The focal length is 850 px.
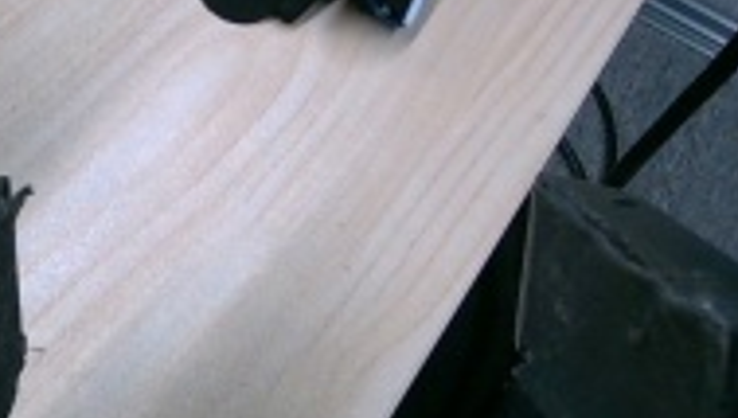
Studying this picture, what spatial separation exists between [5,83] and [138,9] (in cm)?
3.2

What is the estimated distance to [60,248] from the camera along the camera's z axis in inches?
5.30

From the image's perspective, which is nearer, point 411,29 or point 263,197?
point 263,197

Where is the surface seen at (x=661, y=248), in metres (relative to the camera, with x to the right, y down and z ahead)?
(0.027, 0.004, 0.086)

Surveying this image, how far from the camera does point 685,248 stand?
0.09 m

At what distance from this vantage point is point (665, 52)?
3.921 feet

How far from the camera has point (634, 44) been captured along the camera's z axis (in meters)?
1.19

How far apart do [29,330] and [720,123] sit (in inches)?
44.99

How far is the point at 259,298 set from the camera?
141 millimetres

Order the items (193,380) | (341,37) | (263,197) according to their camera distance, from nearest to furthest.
(193,380) → (263,197) → (341,37)

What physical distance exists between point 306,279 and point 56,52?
0.212ft

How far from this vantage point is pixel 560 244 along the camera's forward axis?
0.09m

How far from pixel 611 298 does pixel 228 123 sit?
0.09 metres

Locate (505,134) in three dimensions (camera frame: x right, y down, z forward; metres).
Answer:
(0.026, -0.015, 0.176)

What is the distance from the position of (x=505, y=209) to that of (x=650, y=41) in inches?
43.63

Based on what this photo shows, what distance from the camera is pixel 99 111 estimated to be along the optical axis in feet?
0.49

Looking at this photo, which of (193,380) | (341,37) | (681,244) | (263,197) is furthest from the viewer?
(341,37)

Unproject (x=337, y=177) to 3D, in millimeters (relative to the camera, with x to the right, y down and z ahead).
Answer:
(-6, -6, 159)

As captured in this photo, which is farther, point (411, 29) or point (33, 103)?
point (411, 29)

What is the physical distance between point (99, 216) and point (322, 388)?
0.153 feet

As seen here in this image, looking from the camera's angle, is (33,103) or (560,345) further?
(33,103)

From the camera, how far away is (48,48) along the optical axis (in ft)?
0.51

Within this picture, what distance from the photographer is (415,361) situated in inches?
5.70
